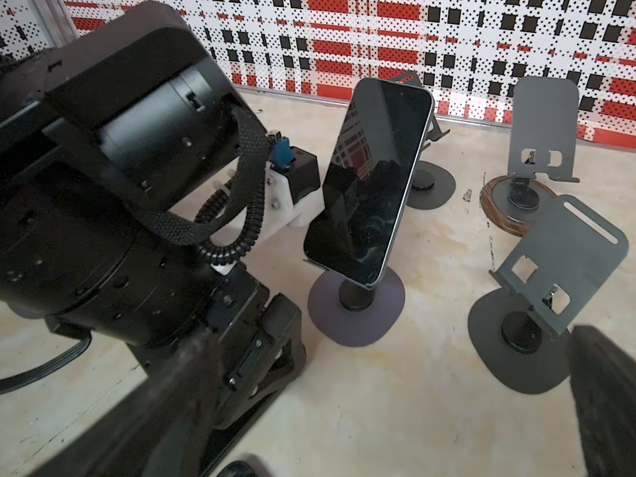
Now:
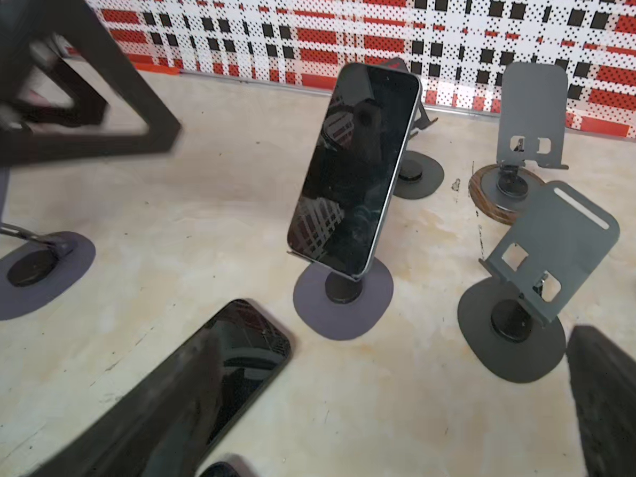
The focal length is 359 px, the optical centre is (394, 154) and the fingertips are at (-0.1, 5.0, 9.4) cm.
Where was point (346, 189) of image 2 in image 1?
[360, 200]
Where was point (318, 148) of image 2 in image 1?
[334, 157]
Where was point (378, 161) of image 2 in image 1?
[392, 172]
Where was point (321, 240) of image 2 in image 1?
[335, 248]
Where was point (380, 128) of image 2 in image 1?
[394, 141]
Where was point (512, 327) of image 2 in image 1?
[522, 338]
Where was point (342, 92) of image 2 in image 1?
[358, 107]
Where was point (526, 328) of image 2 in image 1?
[536, 340]
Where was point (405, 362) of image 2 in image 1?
[416, 370]
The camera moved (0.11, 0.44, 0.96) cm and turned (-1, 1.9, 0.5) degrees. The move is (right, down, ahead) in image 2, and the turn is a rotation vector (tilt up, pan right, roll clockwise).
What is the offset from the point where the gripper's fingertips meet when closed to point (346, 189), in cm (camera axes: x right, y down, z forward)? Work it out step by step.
Same point in image 1: (360, 200)
Lens distortion: small
Corrected for the turn = (360, 200) rotated by (1, -1.9, -0.5) degrees = (348, 194)
Shift in y = 194 - 189 = 5 px, too small to triangulate
Estimated depth ≈ 26.7 cm
Right of the camera ≈ -3.5 cm
Down from the camera ≈ 2.4 cm
Offset = (right, down, depth) - fingertips = (-3.5, 2.4, 26.7) - (-0.1, 5.0, 9.4) = (-3.4, -2.6, 17.3) cm
Would the fingertips close on that exact spot? no
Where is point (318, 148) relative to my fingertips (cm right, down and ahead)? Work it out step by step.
Same point in image 1: (334, 157)
Lens distortion: small
Corrected for the turn = (334, 157) rotated by (1, -1.9, -0.5) degrees = (322, 151)
Shift in x = 322 - 318 = 4 px, too small to triangulate
Estimated depth ≈ 28.3 cm
Right of the camera = (x - centre x) * depth / focal length = (318 - 394) * 28.3 / 359 = -6.0 cm
Down from the camera = (y - centre y) * depth / focal length = (148 - 154) * 28.3 / 359 = -0.5 cm
Offset = (right, down, depth) - fingertips = (-6.0, -0.5, 28.3) - (-0.1, 5.0, 9.4) = (-5.9, -5.5, 18.9) cm
Would the fingertips close on that exact spot? no
